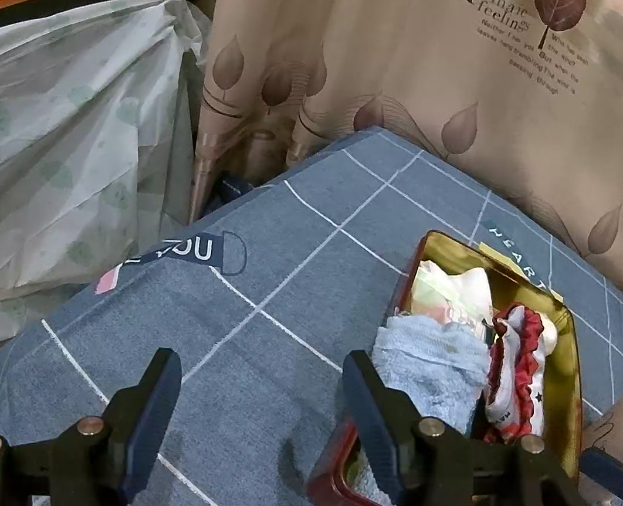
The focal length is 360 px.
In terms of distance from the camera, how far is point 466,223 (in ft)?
1.395

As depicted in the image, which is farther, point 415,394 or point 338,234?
point 338,234

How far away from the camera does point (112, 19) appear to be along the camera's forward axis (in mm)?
435

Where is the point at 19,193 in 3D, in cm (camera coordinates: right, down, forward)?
(-48.7, -10.6, 45.3)

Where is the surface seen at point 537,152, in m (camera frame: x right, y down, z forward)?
(0.338, -0.146, 0.440)

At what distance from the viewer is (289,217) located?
332 millimetres

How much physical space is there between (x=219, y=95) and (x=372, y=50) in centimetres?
25.9

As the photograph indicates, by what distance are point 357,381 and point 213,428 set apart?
0.423 ft

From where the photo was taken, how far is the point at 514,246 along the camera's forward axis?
42.1 cm

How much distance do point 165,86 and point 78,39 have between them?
185 millimetres

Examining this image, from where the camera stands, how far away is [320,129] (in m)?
0.580

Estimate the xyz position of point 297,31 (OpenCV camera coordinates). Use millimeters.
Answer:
(-13, -388, 546)

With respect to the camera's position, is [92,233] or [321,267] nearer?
[321,267]

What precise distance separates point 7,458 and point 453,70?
1.910 ft

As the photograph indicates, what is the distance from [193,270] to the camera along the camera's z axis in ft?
0.855

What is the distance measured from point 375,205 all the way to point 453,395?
254mm

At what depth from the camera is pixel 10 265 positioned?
0.476 metres

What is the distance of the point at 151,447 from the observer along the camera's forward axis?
0.243 feet

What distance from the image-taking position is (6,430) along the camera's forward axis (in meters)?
0.135

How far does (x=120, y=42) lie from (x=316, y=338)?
56.7 cm

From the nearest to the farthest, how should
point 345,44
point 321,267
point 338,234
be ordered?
1. point 321,267
2. point 338,234
3. point 345,44

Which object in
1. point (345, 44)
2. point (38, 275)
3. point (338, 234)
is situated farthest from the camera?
point (38, 275)
